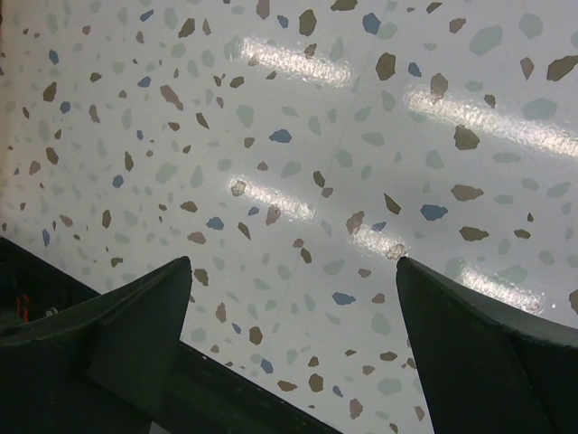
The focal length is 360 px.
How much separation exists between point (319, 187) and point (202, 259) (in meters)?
0.138

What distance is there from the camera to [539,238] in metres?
0.245

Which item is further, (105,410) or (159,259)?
(159,259)

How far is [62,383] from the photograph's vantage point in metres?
0.067

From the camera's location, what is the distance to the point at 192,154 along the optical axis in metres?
0.328

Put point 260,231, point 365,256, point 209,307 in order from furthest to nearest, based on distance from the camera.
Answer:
point 209,307 → point 260,231 → point 365,256

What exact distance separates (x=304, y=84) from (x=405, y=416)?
11.40 inches

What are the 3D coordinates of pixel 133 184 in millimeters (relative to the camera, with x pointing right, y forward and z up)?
(-165, 359, 38)

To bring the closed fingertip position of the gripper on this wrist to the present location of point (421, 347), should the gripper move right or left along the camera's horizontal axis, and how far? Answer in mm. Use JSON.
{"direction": "right", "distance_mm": 44}

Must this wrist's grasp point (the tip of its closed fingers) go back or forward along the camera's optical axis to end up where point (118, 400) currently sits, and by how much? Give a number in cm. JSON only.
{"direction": "back", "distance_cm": 6.1}

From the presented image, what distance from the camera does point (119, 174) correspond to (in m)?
0.362

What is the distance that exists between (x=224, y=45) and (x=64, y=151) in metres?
0.221

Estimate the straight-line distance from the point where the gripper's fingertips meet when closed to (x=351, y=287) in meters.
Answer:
0.161

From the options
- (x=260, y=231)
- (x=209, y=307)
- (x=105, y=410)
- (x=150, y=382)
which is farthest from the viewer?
(x=209, y=307)

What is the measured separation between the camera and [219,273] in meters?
0.342

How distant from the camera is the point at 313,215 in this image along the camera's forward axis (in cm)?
29.8

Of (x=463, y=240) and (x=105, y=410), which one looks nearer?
(x=105, y=410)

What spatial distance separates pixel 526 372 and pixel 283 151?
254 mm

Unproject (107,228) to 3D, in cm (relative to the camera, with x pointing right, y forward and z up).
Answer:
(-20.3, 38.1, -0.6)

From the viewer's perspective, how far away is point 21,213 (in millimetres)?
425

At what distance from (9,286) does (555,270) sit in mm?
555

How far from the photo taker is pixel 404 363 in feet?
0.964

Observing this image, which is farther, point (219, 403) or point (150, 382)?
point (219, 403)

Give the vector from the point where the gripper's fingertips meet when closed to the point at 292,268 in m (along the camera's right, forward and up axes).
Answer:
(-0.002, 0.164, -0.022)

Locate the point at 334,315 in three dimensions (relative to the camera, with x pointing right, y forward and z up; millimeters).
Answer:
(33, 308, -80)

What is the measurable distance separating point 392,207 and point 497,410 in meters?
0.209

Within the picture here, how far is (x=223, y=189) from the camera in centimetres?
32.3
